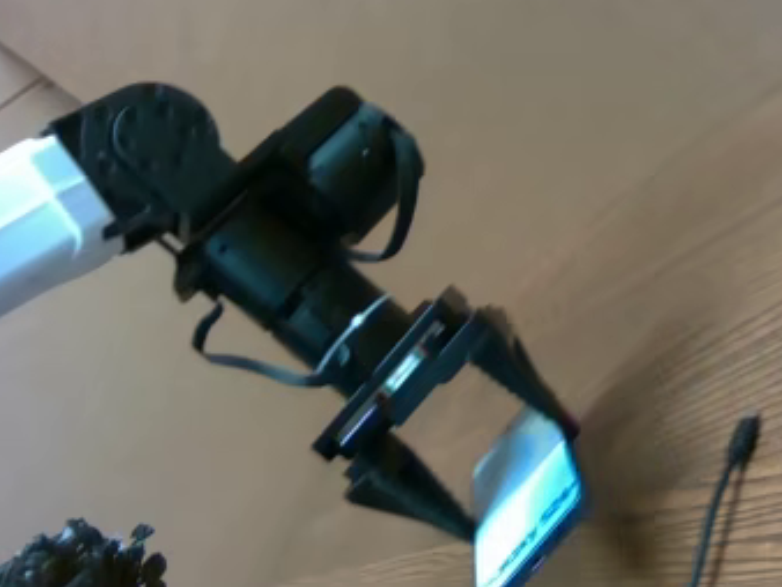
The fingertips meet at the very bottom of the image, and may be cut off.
In the photo, the phone is found to the right of the gripper.
Only counting the approach direction, the phone is forward of the fingertip plane by 24.2 cm.
